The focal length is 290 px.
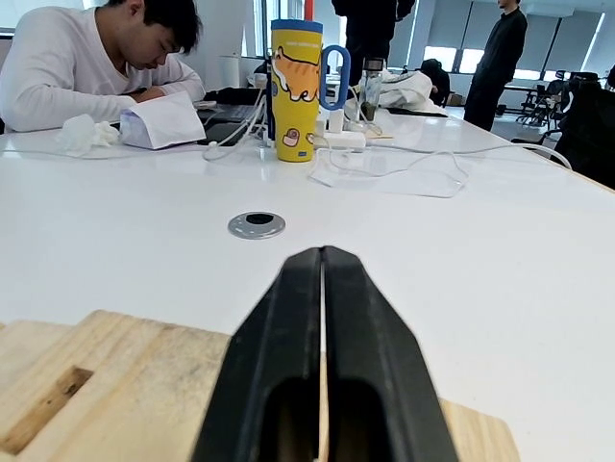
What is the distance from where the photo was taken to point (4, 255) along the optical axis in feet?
0.785

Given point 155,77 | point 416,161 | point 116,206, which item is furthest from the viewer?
point 155,77

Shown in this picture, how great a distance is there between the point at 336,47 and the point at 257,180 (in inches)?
10.14

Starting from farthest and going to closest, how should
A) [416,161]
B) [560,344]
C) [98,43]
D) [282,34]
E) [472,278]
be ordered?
[98,43] > [416,161] > [282,34] > [472,278] > [560,344]

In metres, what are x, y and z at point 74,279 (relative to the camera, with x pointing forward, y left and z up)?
(0.217, 0.177, -0.026)

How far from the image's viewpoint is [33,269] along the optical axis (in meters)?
0.226

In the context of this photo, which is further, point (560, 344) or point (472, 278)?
point (472, 278)

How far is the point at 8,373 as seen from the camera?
0.127 meters

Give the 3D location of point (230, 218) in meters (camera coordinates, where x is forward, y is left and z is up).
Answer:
(0.318, 0.090, 0.028)

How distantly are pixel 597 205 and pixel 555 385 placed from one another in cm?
39.4

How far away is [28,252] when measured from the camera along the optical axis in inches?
9.60

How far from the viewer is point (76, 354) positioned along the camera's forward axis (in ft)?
0.441

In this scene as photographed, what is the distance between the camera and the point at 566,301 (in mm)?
223

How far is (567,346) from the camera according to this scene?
18.5 centimetres

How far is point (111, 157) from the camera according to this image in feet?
1.616

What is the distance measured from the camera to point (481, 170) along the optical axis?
0.535 meters

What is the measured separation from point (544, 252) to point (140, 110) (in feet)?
2.094

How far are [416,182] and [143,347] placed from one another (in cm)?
43.0

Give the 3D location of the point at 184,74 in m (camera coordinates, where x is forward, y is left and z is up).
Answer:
(1.149, 0.505, 0.667)

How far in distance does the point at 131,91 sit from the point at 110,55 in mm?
124

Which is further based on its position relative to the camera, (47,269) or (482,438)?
(47,269)

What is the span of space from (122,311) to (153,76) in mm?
1190

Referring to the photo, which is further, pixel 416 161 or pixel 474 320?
pixel 416 161
